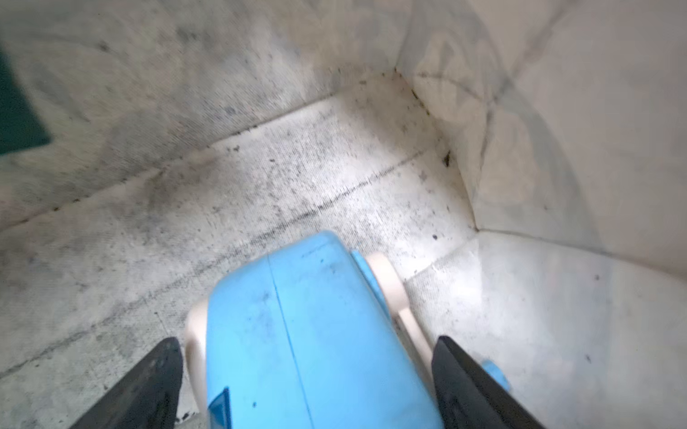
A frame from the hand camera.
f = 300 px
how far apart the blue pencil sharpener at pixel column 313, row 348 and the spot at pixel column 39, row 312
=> 5.4 in
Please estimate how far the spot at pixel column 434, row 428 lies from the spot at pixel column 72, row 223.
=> 6.9 in
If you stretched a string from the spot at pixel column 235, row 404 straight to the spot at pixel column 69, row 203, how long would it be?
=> 5.3 in
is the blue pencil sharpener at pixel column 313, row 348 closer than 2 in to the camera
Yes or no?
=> no
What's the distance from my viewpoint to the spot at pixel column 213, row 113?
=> 5.9 in
